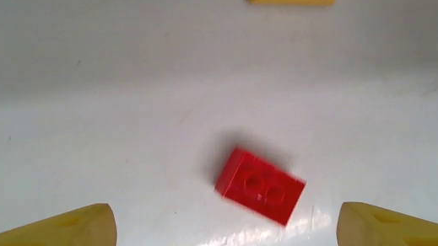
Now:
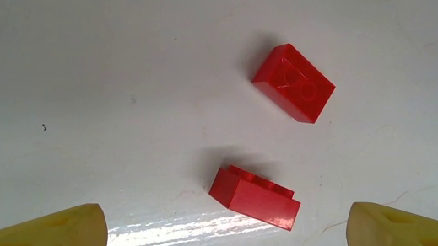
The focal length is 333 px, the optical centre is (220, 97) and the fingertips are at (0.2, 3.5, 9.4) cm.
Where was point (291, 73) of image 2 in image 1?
[251, 179]
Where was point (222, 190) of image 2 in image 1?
out of view
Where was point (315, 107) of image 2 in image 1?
[285, 209]
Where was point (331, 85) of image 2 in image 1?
[300, 183]
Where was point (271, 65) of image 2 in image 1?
[230, 172]
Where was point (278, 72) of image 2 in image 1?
[237, 181]
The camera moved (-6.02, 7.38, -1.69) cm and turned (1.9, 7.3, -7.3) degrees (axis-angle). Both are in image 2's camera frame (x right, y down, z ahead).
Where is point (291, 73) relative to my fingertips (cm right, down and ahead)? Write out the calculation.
Match in image 1: (251, 179)
Lens distortion: small
Corrected for the turn = (251, 179) rotated by (-1.9, -7.3, 7.3) degrees = (197, 191)
Disparity in y = 191 - 73 = 118 px
Pixels from centre = 191 - 97 = 94 px
Depth = (focal length * move down - pixels from centre * move ahead) / disparity = (333 * 7.38 - 94 * (-1.69)) / 118 = (2457.54 - (-158.86)) / 118 = 2616.4 / 118 = 22.2 cm
Right of the camera = (x - centre x) * depth / focal length = (291 - 220) * 22.2 / 333 = 4.7 cm
Down from the camera = (y - centre y) * depth / focal length = (73 - 97) * 22.2 / 333 = -1.6 cm
From the fingertips = (right, down, depth) - fingertips = (4.7, -1.6, 22.2) - (0.2, 3.5, 9.4) = (4.5, -5.1, 12.8) cm
Between the fingers? no
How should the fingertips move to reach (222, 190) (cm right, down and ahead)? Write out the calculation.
Match in image 1: out of view, so can't triangulate
Depth ~ 20.6 cm
Right of the camera = (x - centre x) * depth / focal length = (222 - 220) * 20.6 / 333 = 0.1 cm
Down from the camera = (y - centre y) * depth / focal length = (190 - 97) * 20.6 / 333 = 5.8 cm
From the fingertips = (right, down, depth) - fingertips = (0.1, 5.8, 20.6) - (0.2, 3.5, 9.4) = (-0.1, 2.3, 11.2) cm
Between the fingers? no
